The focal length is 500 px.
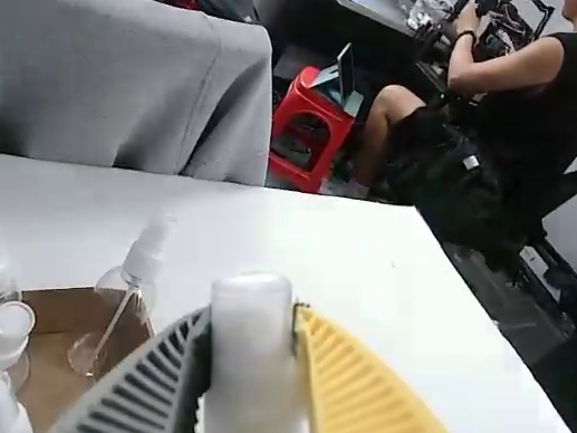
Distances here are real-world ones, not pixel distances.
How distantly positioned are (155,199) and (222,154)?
4.14 inches

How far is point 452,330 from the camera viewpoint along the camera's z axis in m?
0.622

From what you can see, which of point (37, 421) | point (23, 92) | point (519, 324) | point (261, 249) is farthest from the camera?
point (519, 324)

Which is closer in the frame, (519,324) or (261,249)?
(261,249)

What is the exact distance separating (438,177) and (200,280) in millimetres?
1057

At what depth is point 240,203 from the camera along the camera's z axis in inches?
23.98

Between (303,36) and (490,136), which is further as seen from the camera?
(303,36)

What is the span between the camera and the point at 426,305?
2.085 feet

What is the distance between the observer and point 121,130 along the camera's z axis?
0.532 metres

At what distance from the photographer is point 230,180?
637 mm

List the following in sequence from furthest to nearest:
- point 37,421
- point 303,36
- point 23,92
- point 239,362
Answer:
1. point 303,36
2. point 23,92
3. point 37,421
4. point 239,362

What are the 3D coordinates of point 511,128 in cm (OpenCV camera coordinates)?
(60.2, -23.7, 138.7)

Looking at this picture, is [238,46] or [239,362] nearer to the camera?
[239,362]

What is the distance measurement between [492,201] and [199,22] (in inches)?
42.37

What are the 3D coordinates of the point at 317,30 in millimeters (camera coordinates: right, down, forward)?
(125, -801, 2177)

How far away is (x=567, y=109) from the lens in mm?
1275

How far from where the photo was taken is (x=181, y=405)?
0.092 m

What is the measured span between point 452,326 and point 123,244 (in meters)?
0.403

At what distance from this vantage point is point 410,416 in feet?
0.296

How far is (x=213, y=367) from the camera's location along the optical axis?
0.117 m

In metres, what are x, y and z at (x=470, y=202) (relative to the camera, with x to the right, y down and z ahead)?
(0.484, -0.037, 1.363)

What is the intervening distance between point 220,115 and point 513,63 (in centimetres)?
102.2

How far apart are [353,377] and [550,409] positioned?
61.1 cm
